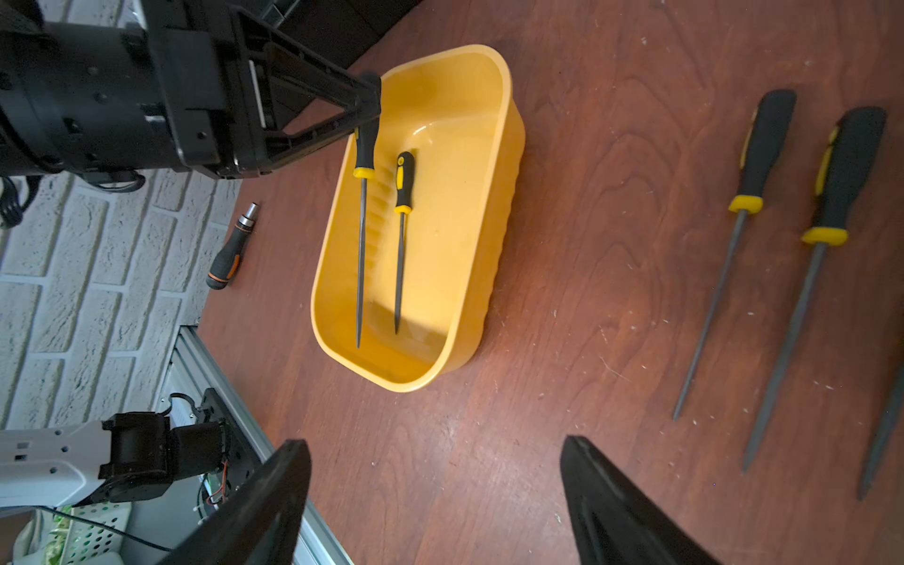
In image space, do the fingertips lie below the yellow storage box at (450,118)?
Yes.

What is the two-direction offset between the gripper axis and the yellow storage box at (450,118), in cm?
1.0 centimetres to the right and 7.9 centimetres up.

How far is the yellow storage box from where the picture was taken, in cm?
30.8 centimetres.

